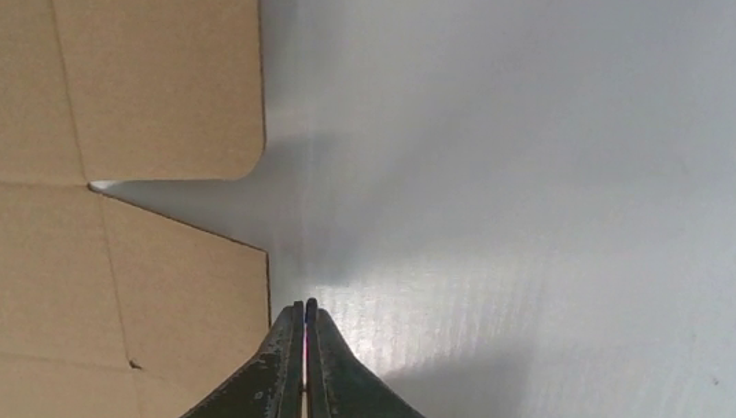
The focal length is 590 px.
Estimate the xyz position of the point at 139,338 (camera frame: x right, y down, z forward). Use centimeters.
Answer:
(-6.7, 3.8, 16.5)

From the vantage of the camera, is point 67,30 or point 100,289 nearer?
point 67,30

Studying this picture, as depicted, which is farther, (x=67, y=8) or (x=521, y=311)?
(x=521, y=311)

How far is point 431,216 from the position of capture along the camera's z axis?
0.145 metres

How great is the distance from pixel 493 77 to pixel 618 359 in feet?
0.264

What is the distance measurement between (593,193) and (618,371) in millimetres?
52

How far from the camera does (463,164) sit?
0.454 ft

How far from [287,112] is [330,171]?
0.056ft

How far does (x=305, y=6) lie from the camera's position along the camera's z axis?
12.8 centimetres

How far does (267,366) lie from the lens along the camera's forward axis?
97 mm

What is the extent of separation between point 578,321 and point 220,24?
0.366 feet

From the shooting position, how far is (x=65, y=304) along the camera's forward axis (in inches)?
6.45

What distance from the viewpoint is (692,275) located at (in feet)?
0.475

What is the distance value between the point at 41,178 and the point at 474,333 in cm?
12.1

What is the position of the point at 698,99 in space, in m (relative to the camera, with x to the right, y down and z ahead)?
(0.067, -0.022, 0.129)

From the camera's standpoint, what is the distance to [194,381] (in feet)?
0.556

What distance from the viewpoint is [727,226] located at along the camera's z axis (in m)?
0.139

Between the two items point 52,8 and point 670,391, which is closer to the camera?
point 52,8

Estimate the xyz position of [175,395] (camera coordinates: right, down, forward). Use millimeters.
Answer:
(-59, 57, 173)

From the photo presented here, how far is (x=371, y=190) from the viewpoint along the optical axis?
14.3cm
